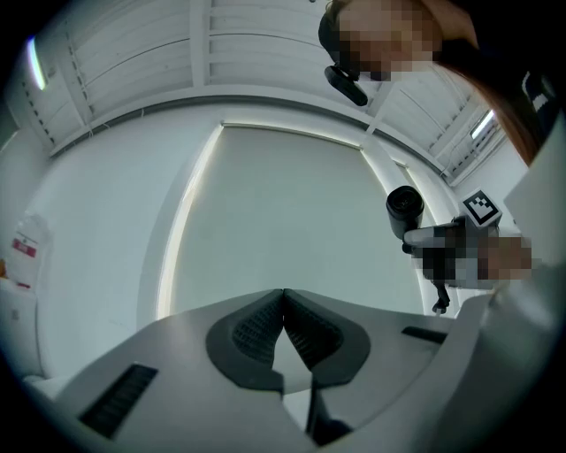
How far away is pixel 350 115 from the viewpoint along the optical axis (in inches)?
44.68

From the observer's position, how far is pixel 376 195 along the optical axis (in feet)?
3.310

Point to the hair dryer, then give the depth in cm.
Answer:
[405, 207], 19.5 cm

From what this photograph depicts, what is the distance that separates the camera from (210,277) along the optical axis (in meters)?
0.519

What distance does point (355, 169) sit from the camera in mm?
1111

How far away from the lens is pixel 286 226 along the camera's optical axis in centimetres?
69.9

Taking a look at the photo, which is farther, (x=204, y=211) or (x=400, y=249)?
(x=400, y=249)

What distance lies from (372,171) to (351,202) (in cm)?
67.0

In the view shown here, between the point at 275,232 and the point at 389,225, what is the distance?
898 millimetres

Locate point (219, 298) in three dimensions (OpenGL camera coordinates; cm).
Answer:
(-26.6, -30.7, -48.7)

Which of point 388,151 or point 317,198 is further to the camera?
point 388,151

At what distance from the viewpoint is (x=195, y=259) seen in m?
0.537

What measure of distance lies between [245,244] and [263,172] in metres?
0.508

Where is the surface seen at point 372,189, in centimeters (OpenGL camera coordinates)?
(79.1, 31.7, -103.3)

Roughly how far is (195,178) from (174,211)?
28.7 cm

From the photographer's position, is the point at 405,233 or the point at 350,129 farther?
the point at 350,129

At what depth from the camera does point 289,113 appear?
3.443 feet

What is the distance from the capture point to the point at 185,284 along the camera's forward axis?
480mm
